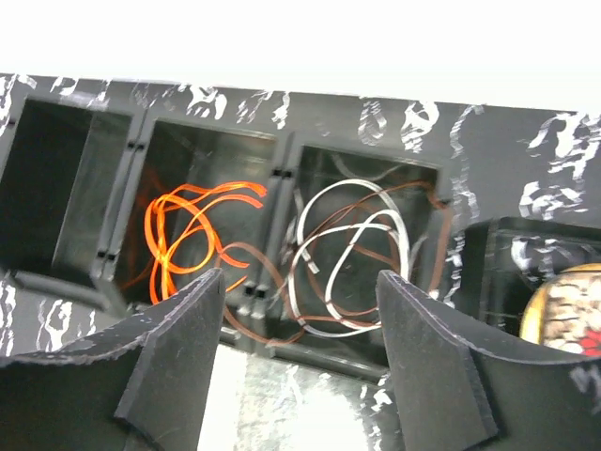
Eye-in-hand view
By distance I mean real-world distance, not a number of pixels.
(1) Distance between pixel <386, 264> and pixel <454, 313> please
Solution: 236 millimetres
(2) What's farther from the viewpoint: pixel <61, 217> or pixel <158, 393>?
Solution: pixel <61, 217>
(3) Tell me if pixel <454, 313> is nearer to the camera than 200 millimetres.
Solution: yes
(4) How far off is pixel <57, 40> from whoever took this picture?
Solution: 323 millimetres
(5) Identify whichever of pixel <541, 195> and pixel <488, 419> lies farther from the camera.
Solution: pixel <541, 195>
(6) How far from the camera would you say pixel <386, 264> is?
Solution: 330 millimetres
